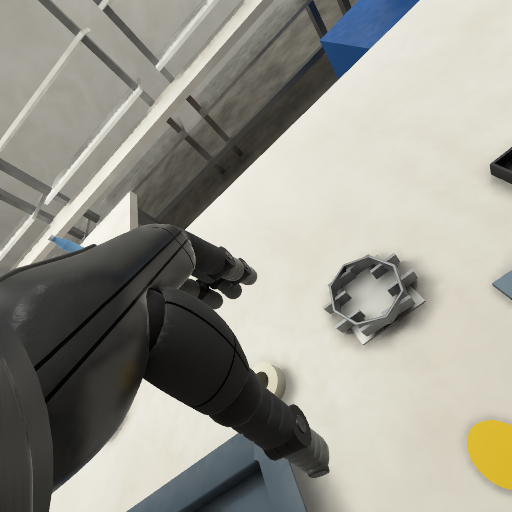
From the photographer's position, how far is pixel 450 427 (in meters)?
0.372

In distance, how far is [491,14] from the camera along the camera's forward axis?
65.2 cm

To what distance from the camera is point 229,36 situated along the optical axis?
1.904m

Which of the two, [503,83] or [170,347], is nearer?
[170,347]

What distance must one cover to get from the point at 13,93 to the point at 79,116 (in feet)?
2.179

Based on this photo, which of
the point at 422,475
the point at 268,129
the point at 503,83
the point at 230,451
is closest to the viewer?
the point at 422,475

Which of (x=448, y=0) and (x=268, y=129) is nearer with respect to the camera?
(x=448, y=0)

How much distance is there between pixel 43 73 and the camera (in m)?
3.358

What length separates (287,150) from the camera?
0.898 meters

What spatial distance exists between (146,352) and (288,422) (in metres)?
0.058

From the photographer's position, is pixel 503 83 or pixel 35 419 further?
pixel 503 83

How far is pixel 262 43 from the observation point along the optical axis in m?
2.342

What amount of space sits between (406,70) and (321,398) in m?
0.798

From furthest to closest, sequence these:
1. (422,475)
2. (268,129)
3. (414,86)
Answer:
(268,129)
(414,86)
(422,475)

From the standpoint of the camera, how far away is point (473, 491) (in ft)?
1.097

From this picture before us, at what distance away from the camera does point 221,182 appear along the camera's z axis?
9.516ft

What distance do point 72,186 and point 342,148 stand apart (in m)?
4.551

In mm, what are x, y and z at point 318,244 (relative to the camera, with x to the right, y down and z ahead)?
(139, -26, 647)

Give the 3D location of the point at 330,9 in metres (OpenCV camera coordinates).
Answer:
(0.828, -2.740, 3.237)

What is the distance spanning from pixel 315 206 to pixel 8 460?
27.99 inches

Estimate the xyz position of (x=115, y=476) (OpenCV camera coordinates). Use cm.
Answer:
(-33.6, 52.7, 69.5)

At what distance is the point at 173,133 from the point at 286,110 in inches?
42.77

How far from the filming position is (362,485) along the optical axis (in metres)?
0.399
